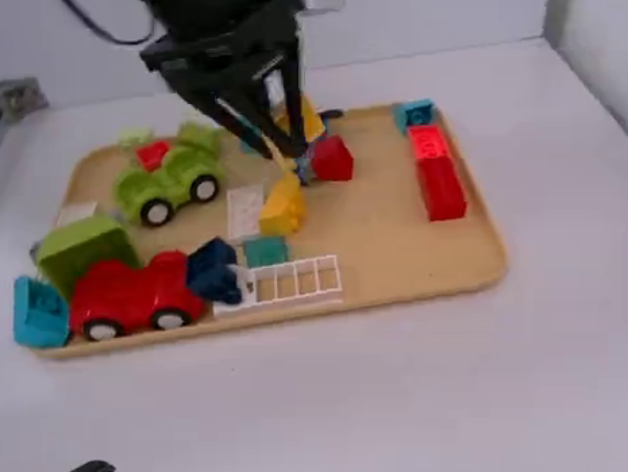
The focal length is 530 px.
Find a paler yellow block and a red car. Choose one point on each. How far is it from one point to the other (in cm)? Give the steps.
Paler yellow block: pixel (281, 217), depth ≈ 43.6 cm
Red car: pixel (119, 298), depth ≈ 37.9 cm
Gap in the image plane ≈ 12.6 cm
Depth gap = 43.6 − 37.9 = 5.7 cm
Distance = √(gap in the image plane² + depth gap²) = √(12.6² + 5.7²) = 13.8 cm
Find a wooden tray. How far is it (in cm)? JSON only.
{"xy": [395, 254], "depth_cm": 43.8}
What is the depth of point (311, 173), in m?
0.501
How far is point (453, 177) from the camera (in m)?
0.464
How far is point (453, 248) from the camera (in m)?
0.438
